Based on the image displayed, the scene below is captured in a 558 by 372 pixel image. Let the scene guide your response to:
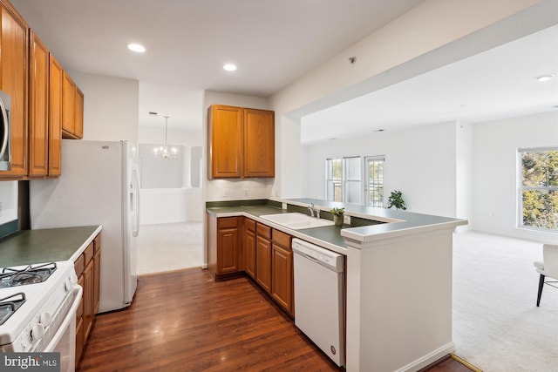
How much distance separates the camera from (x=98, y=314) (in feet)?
8.75

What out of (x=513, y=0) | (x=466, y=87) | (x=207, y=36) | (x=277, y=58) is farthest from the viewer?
(x=466, y=87)

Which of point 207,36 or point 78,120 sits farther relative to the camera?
point 78,120

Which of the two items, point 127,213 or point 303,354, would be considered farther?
point 127,213

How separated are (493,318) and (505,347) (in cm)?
52

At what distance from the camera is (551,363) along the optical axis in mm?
1997

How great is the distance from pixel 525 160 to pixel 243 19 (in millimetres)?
6975

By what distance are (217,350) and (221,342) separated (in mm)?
101

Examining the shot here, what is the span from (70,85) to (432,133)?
288 inches

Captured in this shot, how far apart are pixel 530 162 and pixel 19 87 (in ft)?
27.4

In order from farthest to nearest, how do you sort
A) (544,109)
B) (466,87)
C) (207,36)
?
1. (544,109)
2. (466,87)
3. (207,36)

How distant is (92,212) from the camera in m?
2.63

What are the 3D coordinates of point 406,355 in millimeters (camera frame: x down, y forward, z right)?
(1196, 1847, 903)

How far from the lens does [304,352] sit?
82.0 inches

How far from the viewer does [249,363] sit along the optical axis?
6.42ft

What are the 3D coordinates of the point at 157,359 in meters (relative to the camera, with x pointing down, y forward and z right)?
(1.33, 2.00, -0.93)

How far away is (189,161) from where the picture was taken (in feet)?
26.8

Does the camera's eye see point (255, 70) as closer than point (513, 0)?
No

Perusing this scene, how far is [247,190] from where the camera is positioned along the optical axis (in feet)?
14.2

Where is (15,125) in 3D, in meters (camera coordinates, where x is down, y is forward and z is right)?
(-0.38, 1.64, -1.66)

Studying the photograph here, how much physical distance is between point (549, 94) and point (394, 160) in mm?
3631

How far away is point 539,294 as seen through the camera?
285 centimetres

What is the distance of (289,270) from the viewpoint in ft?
8.12
